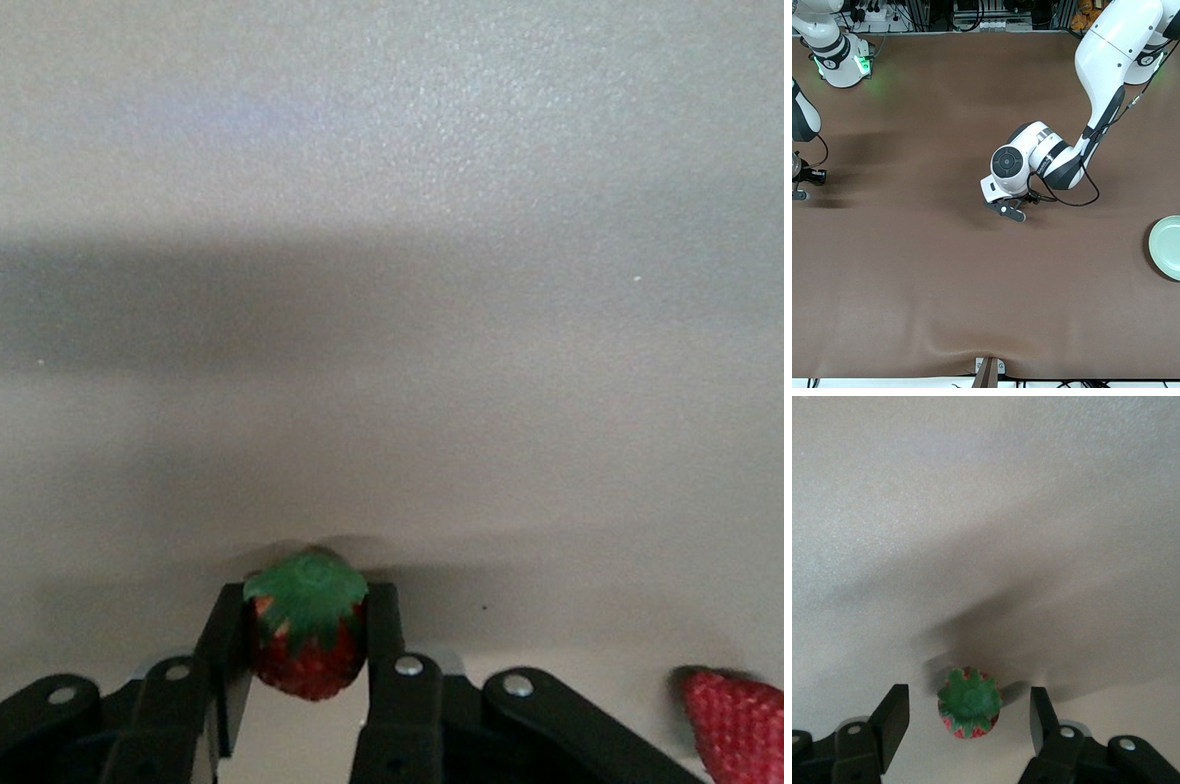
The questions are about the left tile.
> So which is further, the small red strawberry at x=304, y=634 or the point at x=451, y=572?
My answer is the point at x=451, y=572.
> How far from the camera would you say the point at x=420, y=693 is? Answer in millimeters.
I'd estimate 111 millimeters.
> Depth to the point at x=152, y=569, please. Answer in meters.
Its depth is about 0.153 meters.
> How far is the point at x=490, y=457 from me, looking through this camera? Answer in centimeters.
Roughly 15.2 centimeters from the viewpoint.
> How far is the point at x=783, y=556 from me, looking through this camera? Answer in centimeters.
Roughly 16.8 centimeters from the viewpoint.
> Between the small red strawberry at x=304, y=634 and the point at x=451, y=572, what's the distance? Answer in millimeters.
My estimate is 42 millimeters.
